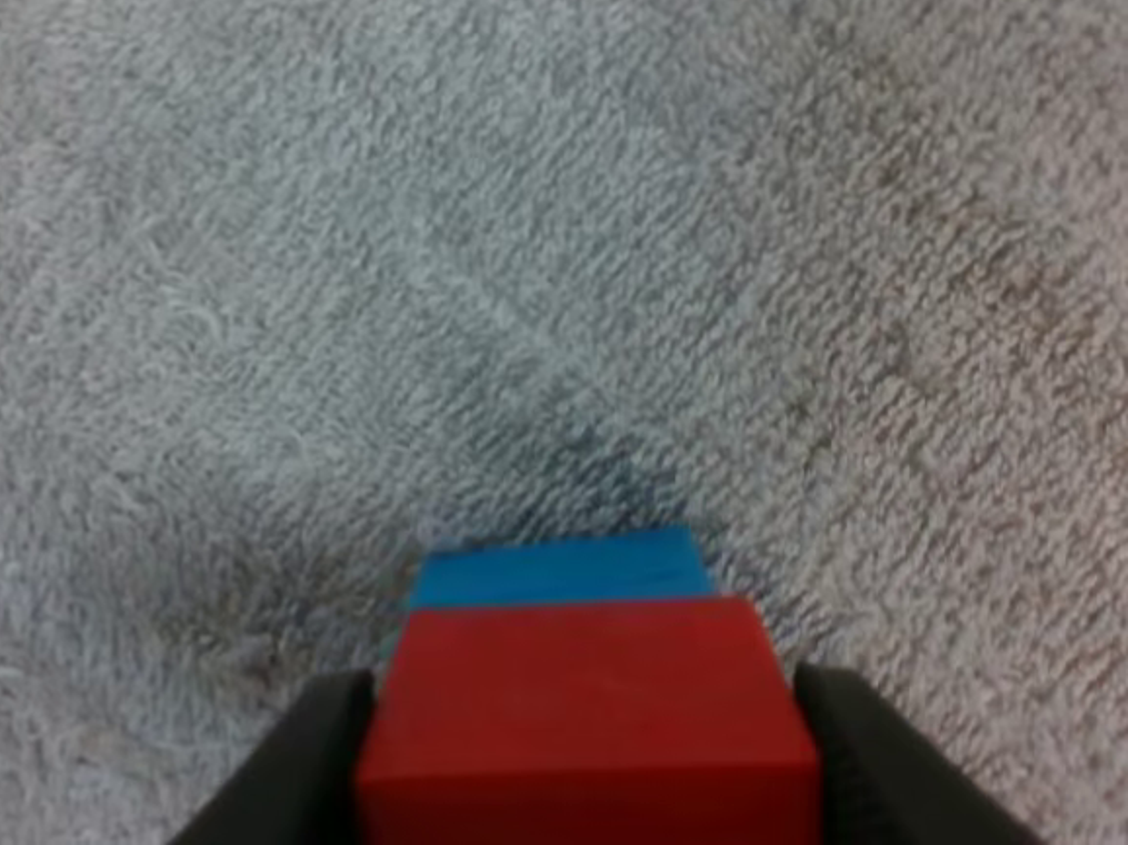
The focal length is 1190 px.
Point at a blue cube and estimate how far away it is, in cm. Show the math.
Position in the image: (553, 572)
Edge pixels: (419, 574), (701, 561)
Size in pixels = sqrt((701 - 419)^2 + (574 - 561)^2) = 282 px
Real size ≈ 4.0 cm
Distance from the camera = focal length * real size / size in pixels = 1190 * 4.0 / 282 = 16.9 cm
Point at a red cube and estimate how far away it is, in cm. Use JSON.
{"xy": [590, 697], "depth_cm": 10.1}
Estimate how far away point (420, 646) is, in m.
0.114
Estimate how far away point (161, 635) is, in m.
0.177
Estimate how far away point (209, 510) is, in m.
0.176
